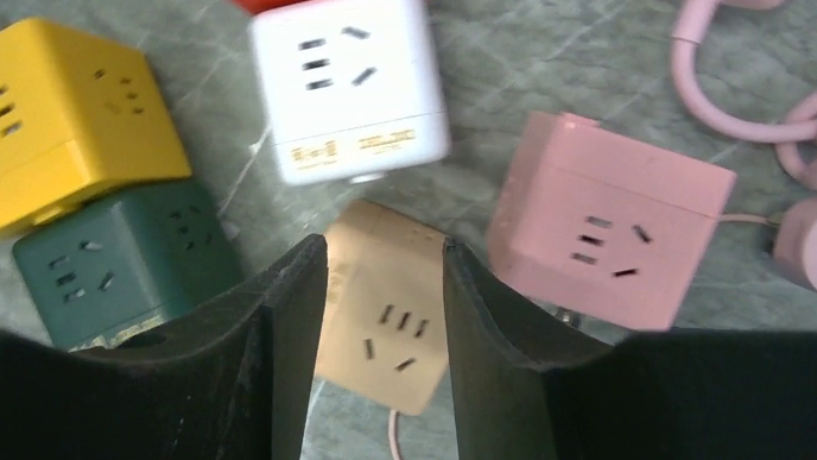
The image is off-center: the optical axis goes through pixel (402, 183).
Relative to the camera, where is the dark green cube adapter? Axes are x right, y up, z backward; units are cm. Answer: (-9.5, -2.7, -17.8)
